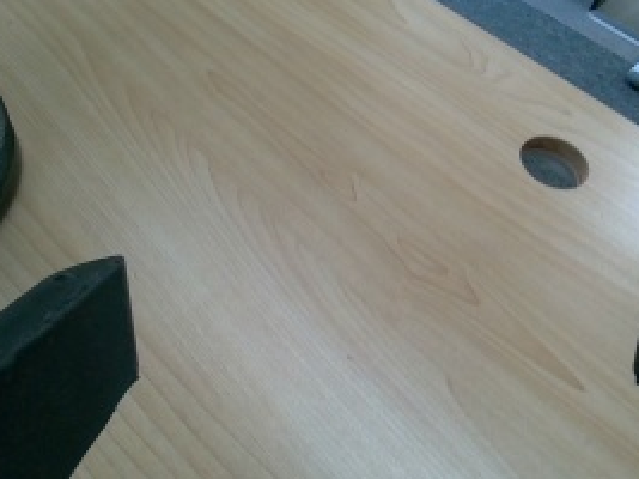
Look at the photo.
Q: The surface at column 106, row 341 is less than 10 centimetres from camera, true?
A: Yes.
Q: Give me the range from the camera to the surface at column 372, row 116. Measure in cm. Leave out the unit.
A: 37.7
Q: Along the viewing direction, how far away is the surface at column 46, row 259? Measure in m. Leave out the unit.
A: 0.300
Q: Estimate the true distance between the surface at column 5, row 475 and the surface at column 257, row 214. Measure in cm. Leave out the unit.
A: 26.8
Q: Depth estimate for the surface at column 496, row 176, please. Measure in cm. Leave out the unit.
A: 35.4
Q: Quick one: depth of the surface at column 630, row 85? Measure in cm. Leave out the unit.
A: 136.1
